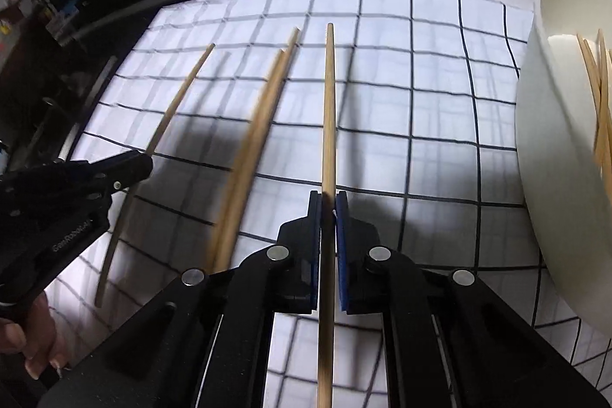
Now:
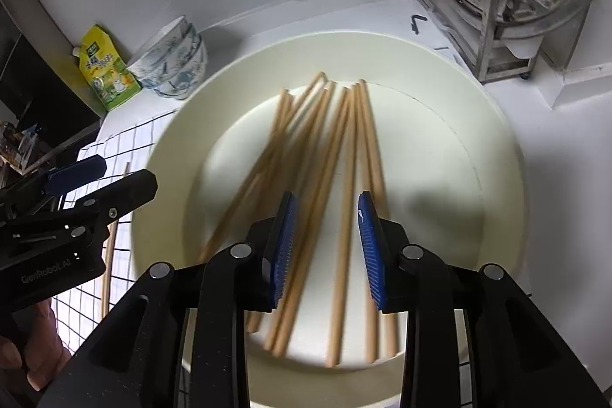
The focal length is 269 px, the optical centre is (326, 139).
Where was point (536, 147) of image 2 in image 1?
out of view
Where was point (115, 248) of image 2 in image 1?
[259, 174]
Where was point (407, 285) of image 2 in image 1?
on the gripper
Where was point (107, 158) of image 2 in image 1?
[233, 20]
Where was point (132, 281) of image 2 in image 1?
hidden
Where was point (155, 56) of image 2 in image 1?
out of view
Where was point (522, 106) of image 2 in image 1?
out of view
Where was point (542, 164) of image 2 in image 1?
out of view
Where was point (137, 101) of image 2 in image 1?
out of view
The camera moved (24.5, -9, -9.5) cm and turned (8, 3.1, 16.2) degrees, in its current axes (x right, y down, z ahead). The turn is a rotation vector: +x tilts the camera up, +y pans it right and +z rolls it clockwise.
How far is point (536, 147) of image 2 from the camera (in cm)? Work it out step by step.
Same point in image 1: out of view, so can't triangulate
Depth: about 20.1 cm
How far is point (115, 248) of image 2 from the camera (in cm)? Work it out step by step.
Same point in image 1: (259, 174)
Lens distortion: too large to triangulate
Depth: about 25.6 cm
